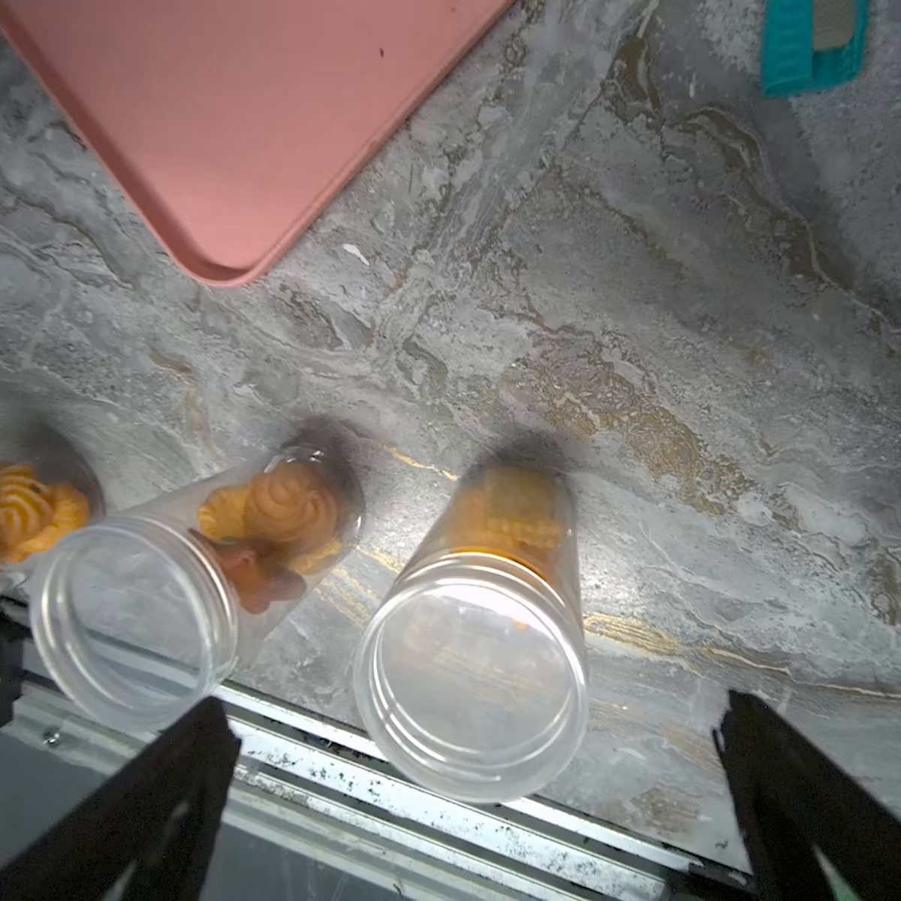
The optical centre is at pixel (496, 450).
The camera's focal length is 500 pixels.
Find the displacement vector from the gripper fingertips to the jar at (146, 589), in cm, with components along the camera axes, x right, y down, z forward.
(-10.3, -0.8, 5.8)
